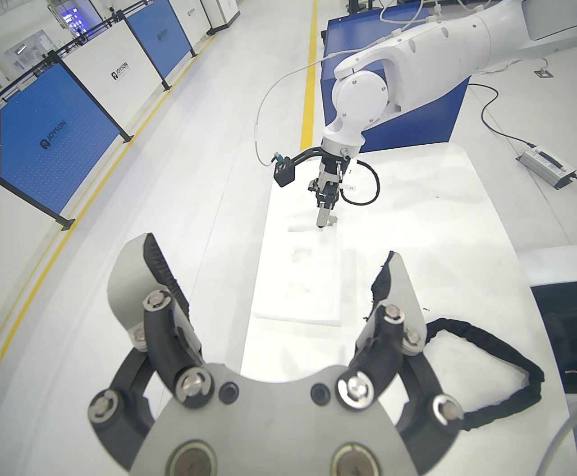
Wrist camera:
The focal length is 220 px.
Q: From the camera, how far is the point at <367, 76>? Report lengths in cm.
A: 29.8 centimeters
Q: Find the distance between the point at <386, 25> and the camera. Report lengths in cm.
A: 77.4 centimeters
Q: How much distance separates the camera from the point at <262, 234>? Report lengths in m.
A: 1.438 meters
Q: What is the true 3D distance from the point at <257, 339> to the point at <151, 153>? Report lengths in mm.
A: 2830 millimeters
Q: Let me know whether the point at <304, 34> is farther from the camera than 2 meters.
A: yes
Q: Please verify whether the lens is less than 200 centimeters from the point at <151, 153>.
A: no
